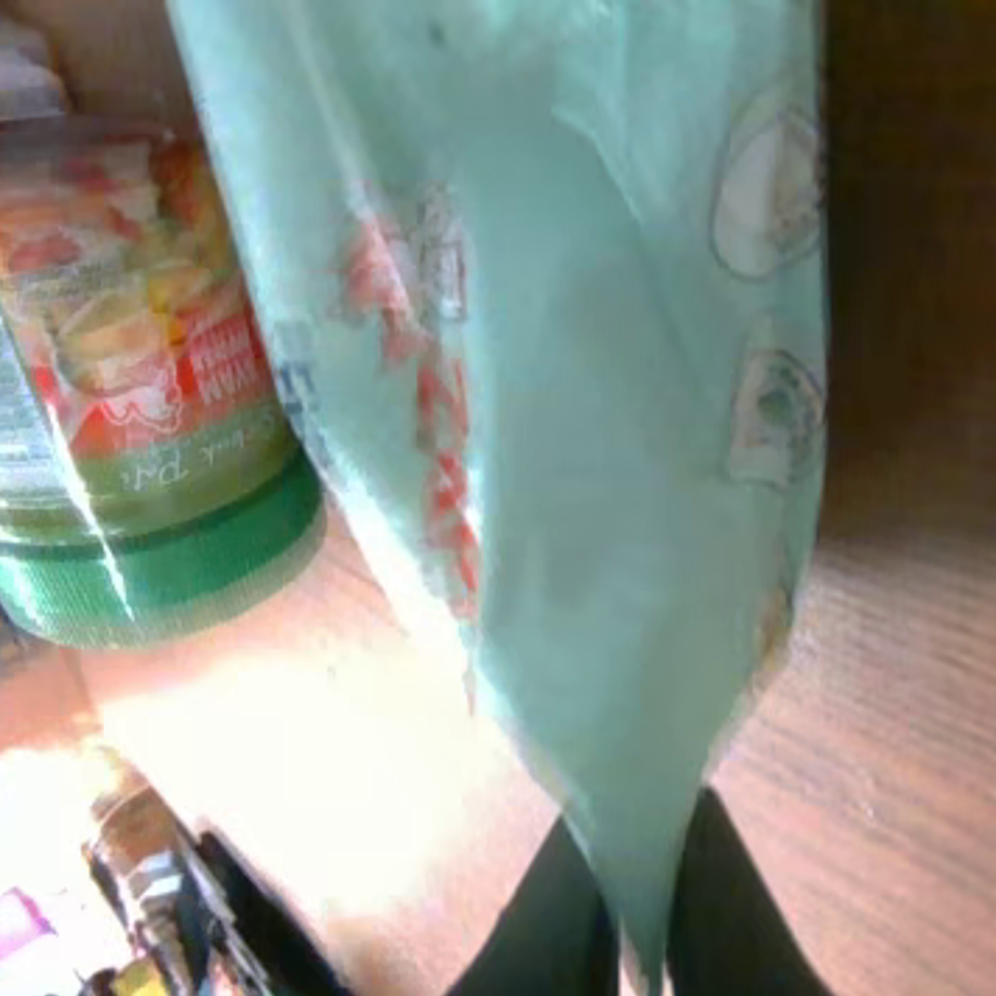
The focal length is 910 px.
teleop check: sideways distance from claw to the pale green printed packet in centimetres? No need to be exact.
Left by 1 centimetre.
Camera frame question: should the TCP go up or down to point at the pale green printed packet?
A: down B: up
B: up
